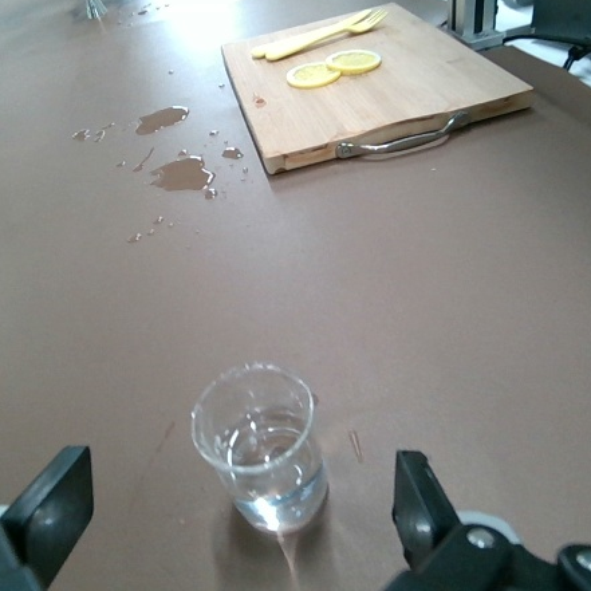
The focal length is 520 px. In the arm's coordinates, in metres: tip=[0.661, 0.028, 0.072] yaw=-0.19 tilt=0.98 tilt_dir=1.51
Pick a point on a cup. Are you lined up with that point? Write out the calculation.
Cup: at (253, 416)
Going straight down, the gripper lands at: (291, 552)
Error right in the picture ≈ -0.017 m
Error up in the picture ≈ 0.066 m
Picture right, in the arm's axes = (cos(yaw), sin(yaw)) = (cos(-0.19), sin(-0.19)) = (0.982, -0.189)
Picture up, in the arm's axes = (-sin(yaw), cos(yaw)) = (0.189, 0.982)
Move = error right · picture right + error up · picture up = -0.017 · (0.982, -0.189) + 0.066 · (0.189, 0.982) = (-0.004, 0.068) m
Goal = tip + move = (0.661, 0.028) + (-0.004, 0.068) = (0.657, 0.096) m
Distance to move = √((-0.004)² + 0.068²) = 0.068 m
Lined up (within 0.02 m)? 0.068 ≥ 0.02, so no
